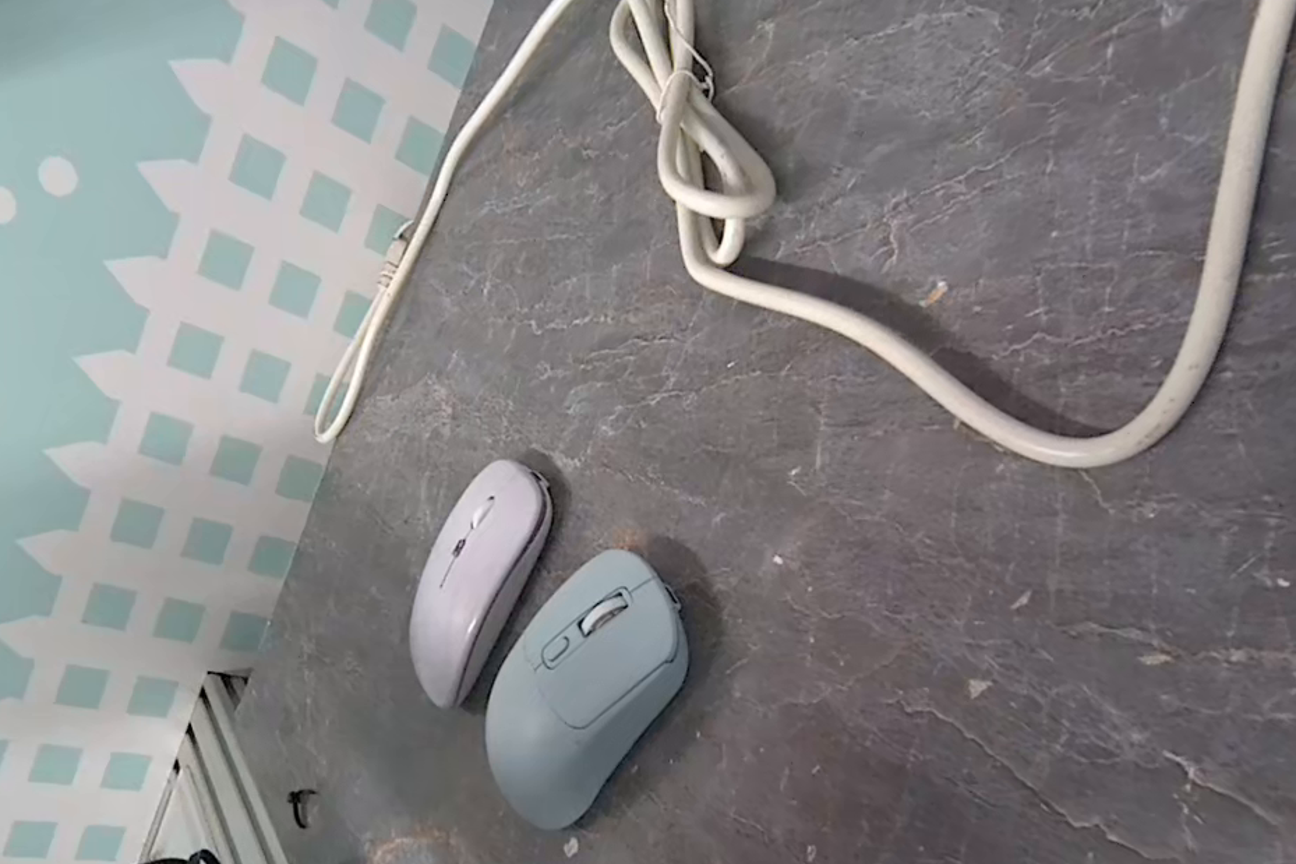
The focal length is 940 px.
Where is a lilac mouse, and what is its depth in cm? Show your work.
Position in the image: (477, 582)
Edges: (423, 689), (526, 465)
Apparent span = sqrt((526 - 423)^2 + (689 - 465)^2) = 247 px
True span: about 11.0 cm
Distance = focal length * true span / apparent span = 940 * 11.0 / 247 = 41.9 cm
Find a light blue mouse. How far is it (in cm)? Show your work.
Position in the image: (586, 683)
Edges: (501, 792), (662, 580)
Apparent span = sqrt((662 - 501)^2 + (792 - 580)^2) = 266 px
True span: about 9.9 cm
Distance = focal length * true span / apparent span = 940 * 9.9 / 266 = 35.0 cm
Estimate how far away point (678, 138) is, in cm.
36.3
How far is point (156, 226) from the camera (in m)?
0.597
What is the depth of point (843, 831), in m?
0.272
